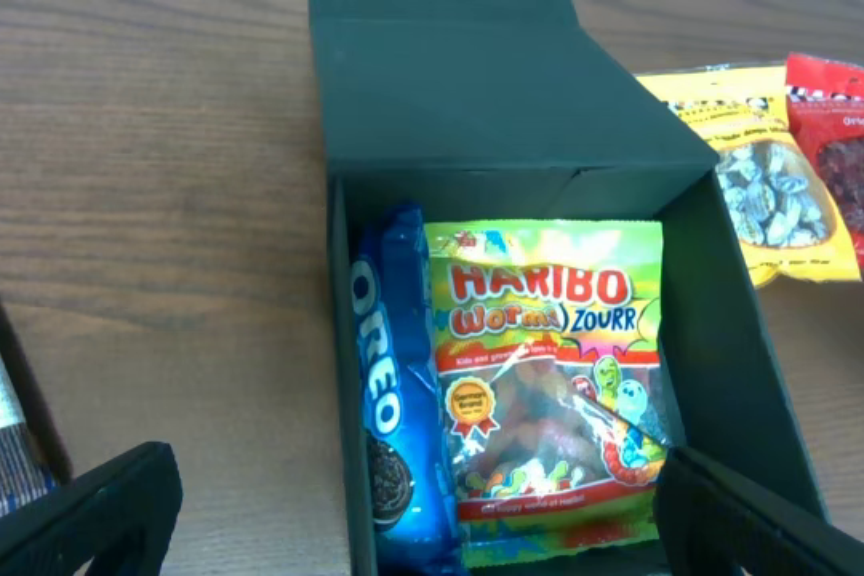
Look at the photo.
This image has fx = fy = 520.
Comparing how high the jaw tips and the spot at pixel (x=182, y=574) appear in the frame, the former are higher.
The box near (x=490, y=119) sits 8.7in from the gripper's fingertips.
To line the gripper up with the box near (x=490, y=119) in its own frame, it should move 1.6in right and 1.3in up.
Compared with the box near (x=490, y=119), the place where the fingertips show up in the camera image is lower.
